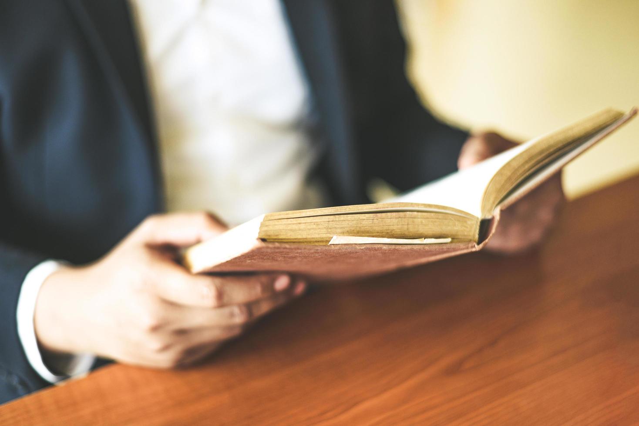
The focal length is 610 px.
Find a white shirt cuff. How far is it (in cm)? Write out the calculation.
Position in the image: (30, 334)
Edges: (28, 271), (61, 380)
Size in the image = √((61 - 28)² + (380 - 271)²) = 114 px
Actual size ≈ 7.5 cm
Depth = focal length · actual size / size in the image = 610 · 7.5 / 114 = 40.1 cm
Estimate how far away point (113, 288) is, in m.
0.371
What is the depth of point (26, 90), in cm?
46.2
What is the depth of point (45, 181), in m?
0.499
